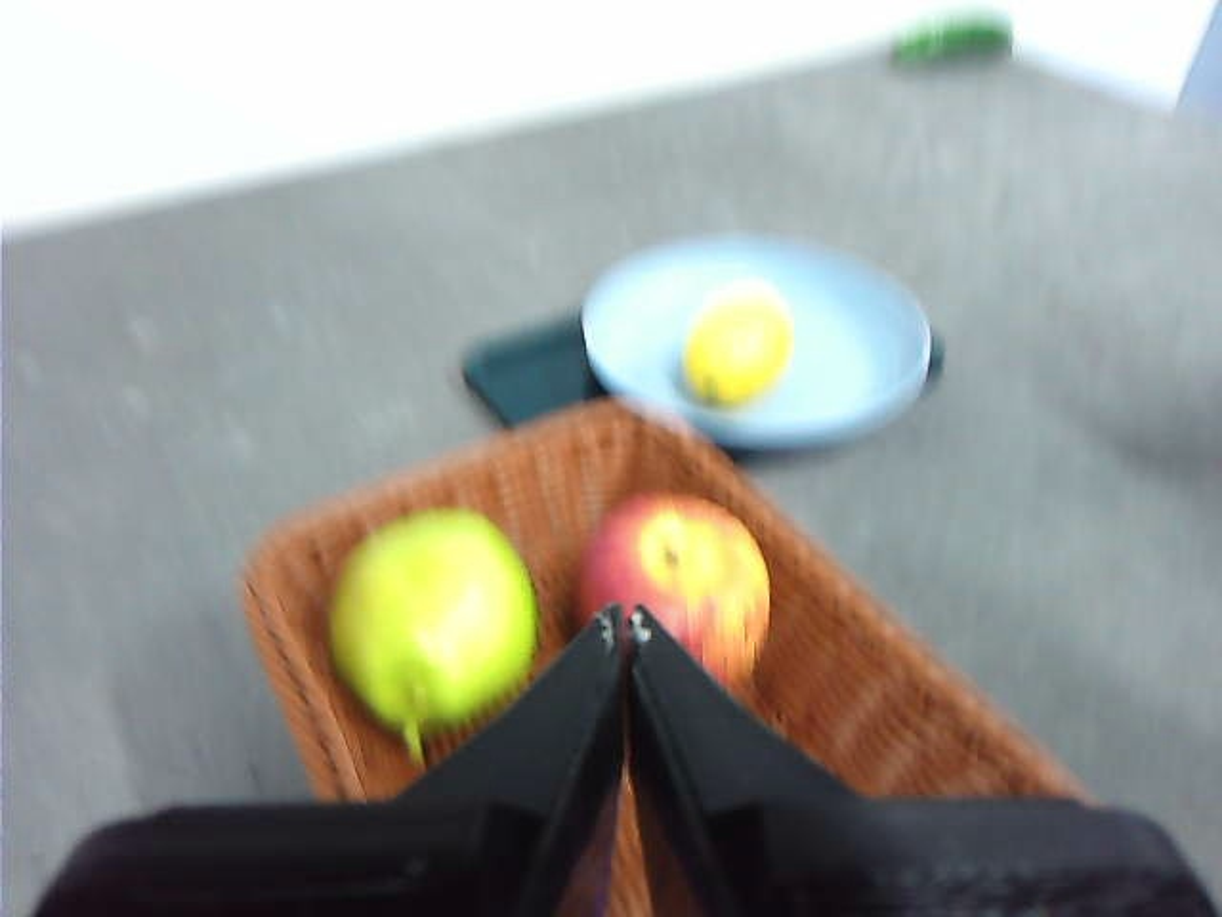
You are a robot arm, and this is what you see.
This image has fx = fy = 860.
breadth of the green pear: 7.5 cm
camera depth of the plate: 52.6 cm
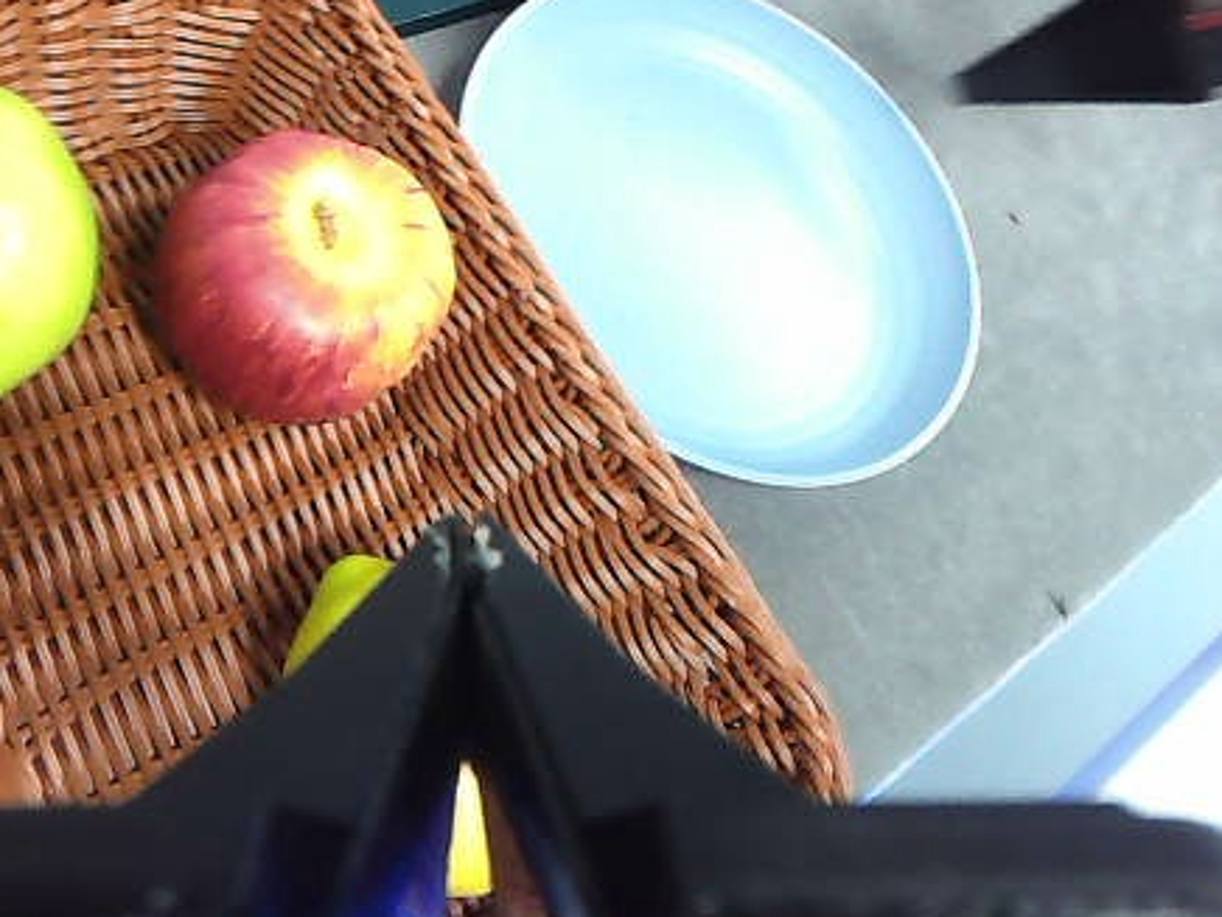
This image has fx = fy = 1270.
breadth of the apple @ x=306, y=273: 7.4 cm
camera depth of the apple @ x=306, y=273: 30.1 cm
